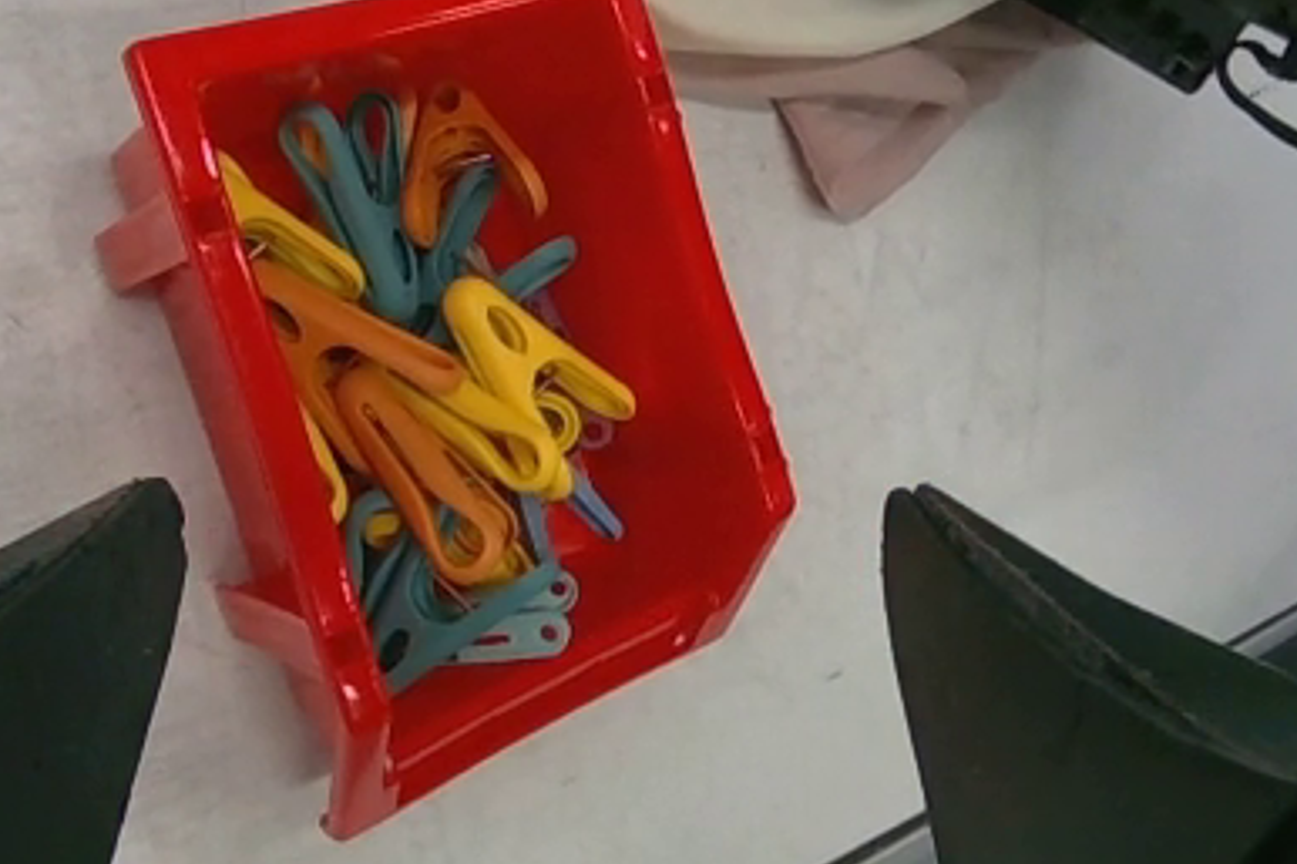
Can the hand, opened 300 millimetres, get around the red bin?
yes
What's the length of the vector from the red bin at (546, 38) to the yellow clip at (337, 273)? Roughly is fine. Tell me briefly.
Close to 75 millimetres.
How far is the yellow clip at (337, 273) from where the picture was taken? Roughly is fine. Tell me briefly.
319 millimetres from the camera.
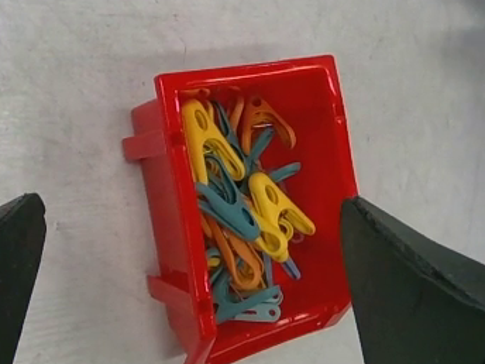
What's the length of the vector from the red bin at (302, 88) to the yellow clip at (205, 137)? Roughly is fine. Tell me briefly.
Close to 71 millimetres.
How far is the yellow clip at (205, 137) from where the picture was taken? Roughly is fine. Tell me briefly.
334 millimetres from the camera.
